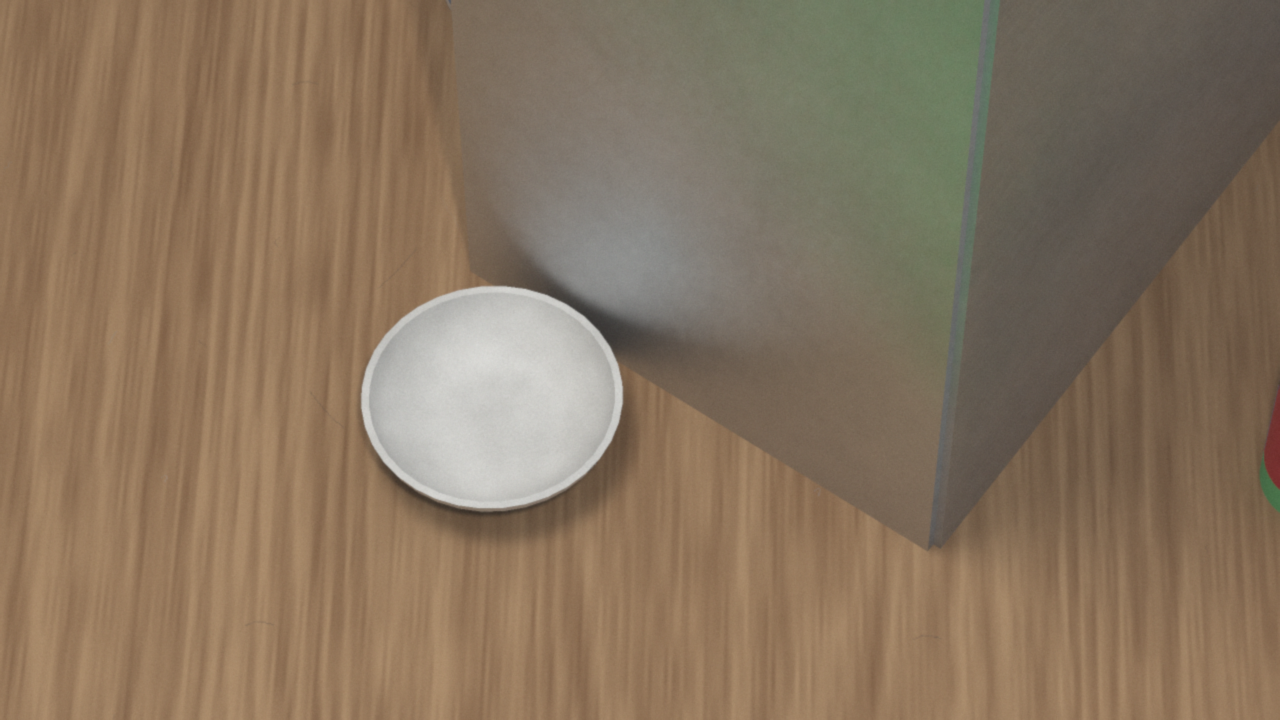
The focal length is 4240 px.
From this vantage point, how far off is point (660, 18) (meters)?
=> Approx. 1.51 m.
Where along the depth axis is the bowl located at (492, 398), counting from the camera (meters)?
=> Approx. 1.71 m.
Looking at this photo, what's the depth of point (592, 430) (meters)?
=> Approx. 1.69 m.
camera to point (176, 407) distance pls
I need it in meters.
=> Approx. 1.72 m.
